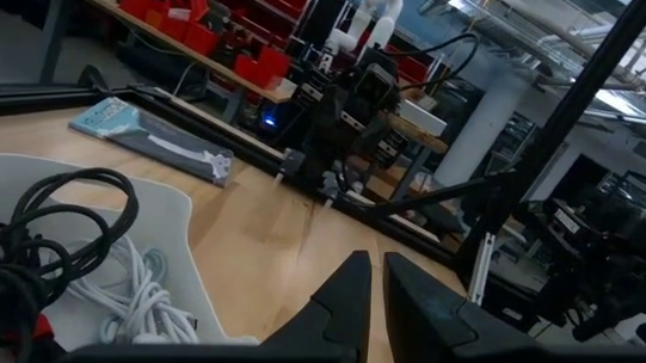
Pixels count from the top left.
### How much more forward travel do the fingers need to be level with the white bin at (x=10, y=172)? Report lengths in centimetres.
16.1 centimeters

### Does the white bin sit on the left-hand side of the gripper in this picture?
yes

